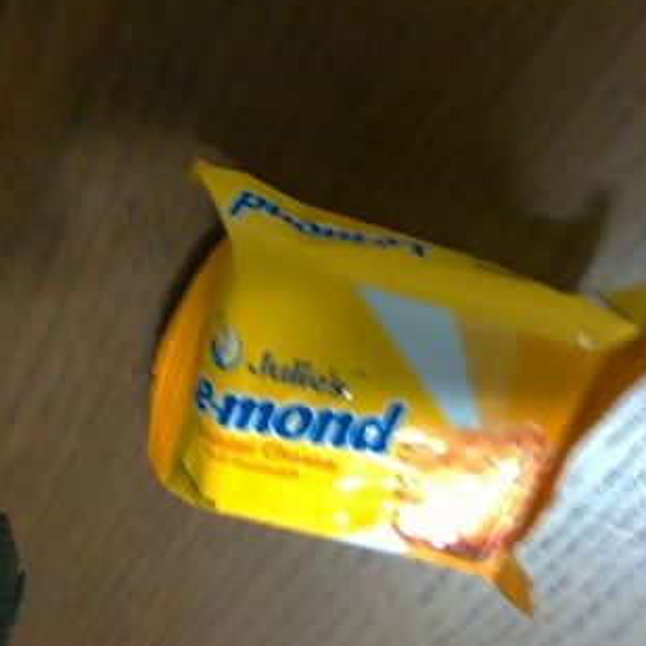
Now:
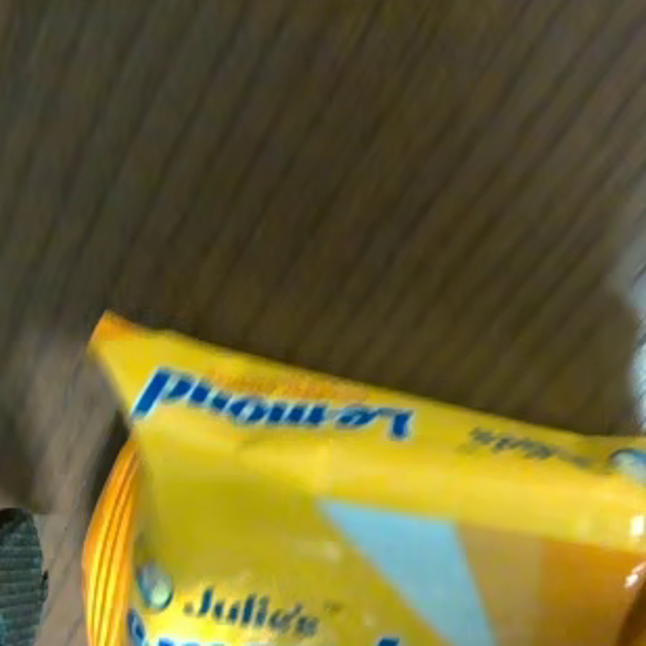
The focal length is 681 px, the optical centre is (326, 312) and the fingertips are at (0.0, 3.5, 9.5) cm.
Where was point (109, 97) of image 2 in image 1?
[201, 0]
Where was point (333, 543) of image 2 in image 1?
[365, 321]
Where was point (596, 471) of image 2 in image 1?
[565, 293]
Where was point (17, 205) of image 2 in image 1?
[126, 83]
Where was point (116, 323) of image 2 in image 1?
[206, 162]
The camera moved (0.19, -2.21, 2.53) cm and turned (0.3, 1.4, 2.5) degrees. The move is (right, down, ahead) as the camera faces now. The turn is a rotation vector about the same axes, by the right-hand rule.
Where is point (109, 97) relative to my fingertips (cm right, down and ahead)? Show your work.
Match in image 1: (201, 0)
Lens distortion: small
Without the rotation = (201, 0) rotated by (-0.3, -1.4, -2.5) degrees = (171, 9)
Shift in y = 9 - 97 = -88 px
Pixels from centre = 9 - 312 = -303 px
Depth = (focal length * move down - pixels from centre * move ahead) / shift = (681 * (-2.21) - (-303) * 2.53) / (-88) = (-1505.01 - (-766.59)) / (-88) = -738.42 / (-88) = 8.4 cm
Right of the camera = (x - centre x) * depth / focal length = (109 - 326) * 8.4 / 681 = -2.7 cm
Down from the camera = (y - centre y) * depth / focal length = (97 - 312) * 8.4 / 681 = -2.7 cm
From the fingertips = (right, down, depth) - fingertips = (-2.7, -2.7, 8.4) - (0.0, 3.5, 9.5) = (-2.7, -6.2, -1.1) cm
Between the fingers? no
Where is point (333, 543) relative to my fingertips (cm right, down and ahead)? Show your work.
Match in image 1: (365, 321)
Lens distortion: small
Without the rotation = (365, 321) rotated by (-0.3, -1.4, -2.5) degrees = (349, 323)
Shift in y = 323 - 543 = -220 px
Pixels from centre = 323 - 312 = 11 px
Depth = (focal length * move down - pixels from centre * move ahead) / shift = (681 * (-2.21) - 11 * 2.53) / (-220) = (-1505.01 - 27.83) / (-220) = -1532.84 / (-220) = 7.0 cm
Right of the camera = (x - centre x) * depth / focal length = (333 - 326) * 7.0 / 681 = 0.1 cm
Down from the camera = (y - centre y) * depth / focal length = (543 - 312) * 7.0 / 681 = 2.4 cm
From the fingertips = (right, down, depth) - fingertips = (0.1, 2.4, 7.0) - (0.0, 3.5, 9.5) = (0.1, -1.1, -2.5) cm
Between the fingers? no
